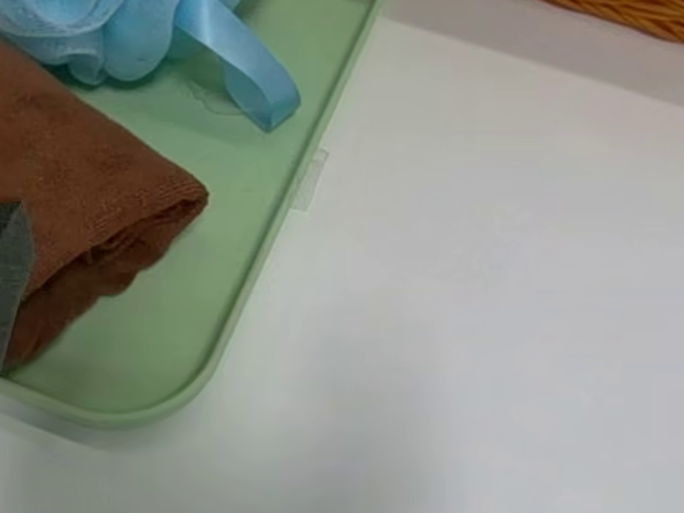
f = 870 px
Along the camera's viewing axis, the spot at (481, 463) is 28.0 centimeters out.
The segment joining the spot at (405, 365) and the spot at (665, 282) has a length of 10.6 centimeters.
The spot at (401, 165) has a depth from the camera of 34.3 centimeters.
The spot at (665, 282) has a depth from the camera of 32.7 centimeters.
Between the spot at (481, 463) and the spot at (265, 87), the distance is 15.2 centimeters.
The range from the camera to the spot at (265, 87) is 31.8 centimeters.
